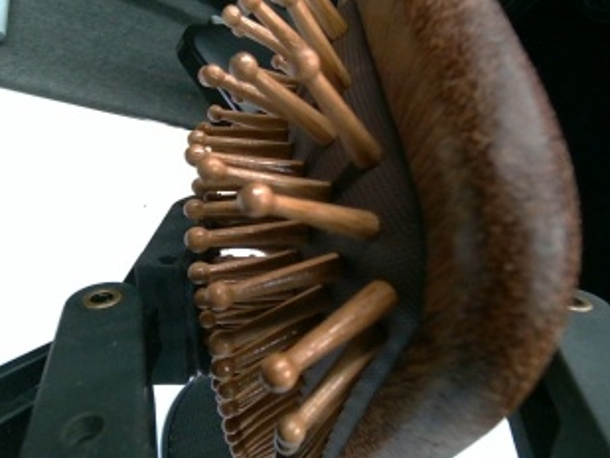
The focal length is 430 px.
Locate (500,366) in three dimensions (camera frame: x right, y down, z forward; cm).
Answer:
(2.3, 1.6, 5.2)

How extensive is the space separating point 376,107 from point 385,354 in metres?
0.037

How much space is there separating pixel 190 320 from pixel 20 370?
1.18 inches

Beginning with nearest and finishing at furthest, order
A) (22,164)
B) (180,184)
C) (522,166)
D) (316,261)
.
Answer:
(522,166)
(316,261)
(22,164)
(180,184)

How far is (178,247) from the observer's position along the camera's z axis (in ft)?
0.295

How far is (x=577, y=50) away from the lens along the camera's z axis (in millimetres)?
1032

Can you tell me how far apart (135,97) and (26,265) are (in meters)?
1.196

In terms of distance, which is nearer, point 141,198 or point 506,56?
point 506,56

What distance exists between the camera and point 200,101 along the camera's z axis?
1442 millimetres

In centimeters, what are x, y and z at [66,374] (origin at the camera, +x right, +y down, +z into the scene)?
(-3.4, 2.1, 5.9)

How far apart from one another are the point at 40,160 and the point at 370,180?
0.908 ft

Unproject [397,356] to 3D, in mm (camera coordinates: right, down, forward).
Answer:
(13, 19, 63)

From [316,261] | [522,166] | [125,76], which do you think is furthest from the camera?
[125,76]

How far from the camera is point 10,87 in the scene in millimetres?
1041

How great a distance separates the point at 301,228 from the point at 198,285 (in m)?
0.023

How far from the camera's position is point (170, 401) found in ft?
0.694

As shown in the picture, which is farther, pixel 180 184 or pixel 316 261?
pixel 180 184

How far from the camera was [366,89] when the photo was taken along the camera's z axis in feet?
0.224

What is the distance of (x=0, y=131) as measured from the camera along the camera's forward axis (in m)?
0.265

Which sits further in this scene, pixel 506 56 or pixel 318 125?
pixel 318 125

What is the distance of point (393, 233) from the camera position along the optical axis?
6.3 centimetres

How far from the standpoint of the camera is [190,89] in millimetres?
1441
